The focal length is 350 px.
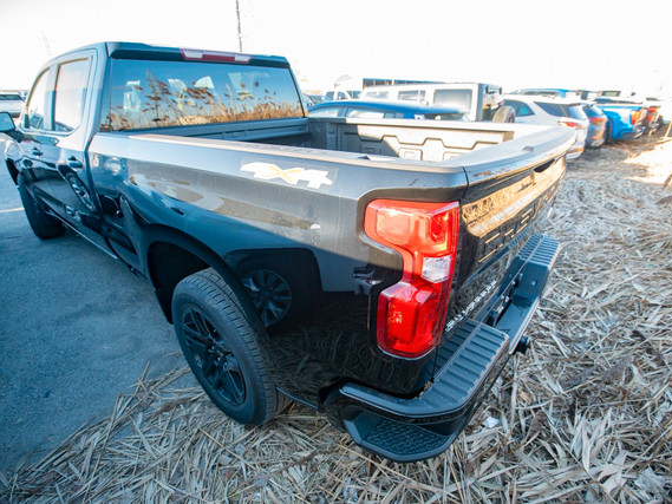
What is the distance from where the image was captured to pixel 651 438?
200 cm

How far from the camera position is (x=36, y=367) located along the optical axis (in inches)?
103

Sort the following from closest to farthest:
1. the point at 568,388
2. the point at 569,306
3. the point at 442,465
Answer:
the point at 442,465, the point at 568,388, the point at 569,306

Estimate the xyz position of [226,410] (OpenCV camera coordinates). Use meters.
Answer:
(-0.66, 0.95, 2.11)

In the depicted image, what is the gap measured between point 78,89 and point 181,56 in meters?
0.80

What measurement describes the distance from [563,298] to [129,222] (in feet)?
12.4

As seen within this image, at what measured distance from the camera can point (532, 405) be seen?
225 cm

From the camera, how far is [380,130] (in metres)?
3.17

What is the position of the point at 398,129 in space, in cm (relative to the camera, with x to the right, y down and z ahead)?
(54, -107, 305)

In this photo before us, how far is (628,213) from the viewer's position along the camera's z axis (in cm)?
553

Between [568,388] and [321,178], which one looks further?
[568,388]

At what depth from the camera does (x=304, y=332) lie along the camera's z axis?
1.52 metres

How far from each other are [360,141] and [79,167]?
2288 mm

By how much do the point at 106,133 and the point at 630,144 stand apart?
1518 cm

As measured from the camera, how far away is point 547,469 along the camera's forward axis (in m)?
1.88

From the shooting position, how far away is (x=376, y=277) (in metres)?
1.23

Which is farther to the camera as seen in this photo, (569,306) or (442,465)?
(569,306)

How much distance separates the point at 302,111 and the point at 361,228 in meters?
2.91

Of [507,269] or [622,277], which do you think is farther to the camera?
[622,277]

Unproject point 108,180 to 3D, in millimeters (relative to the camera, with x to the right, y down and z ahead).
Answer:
(-1499, -473, 2320)

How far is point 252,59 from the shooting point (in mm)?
3220

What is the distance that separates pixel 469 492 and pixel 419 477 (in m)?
0.25

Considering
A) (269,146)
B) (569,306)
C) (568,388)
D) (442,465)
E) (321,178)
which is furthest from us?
(569,306)
